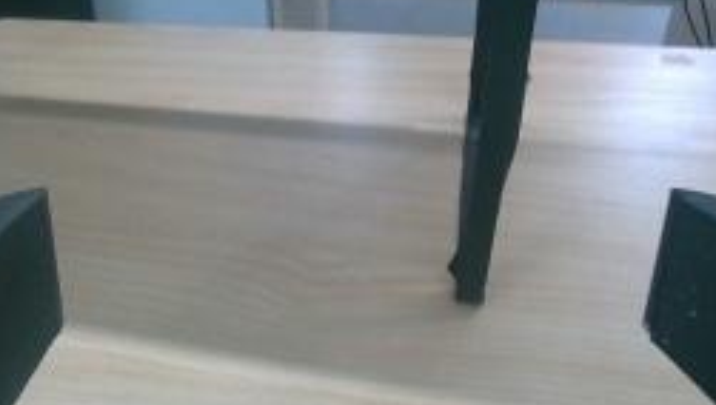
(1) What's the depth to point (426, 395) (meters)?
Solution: 0.249 m
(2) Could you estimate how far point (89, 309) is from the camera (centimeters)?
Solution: 27.8 cm
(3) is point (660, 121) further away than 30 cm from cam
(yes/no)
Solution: yes
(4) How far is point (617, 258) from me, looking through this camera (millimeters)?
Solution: 323 mm
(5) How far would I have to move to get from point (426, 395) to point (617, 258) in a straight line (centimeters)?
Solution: 13.5 cm
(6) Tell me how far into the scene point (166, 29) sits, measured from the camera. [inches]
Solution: 23.9 in
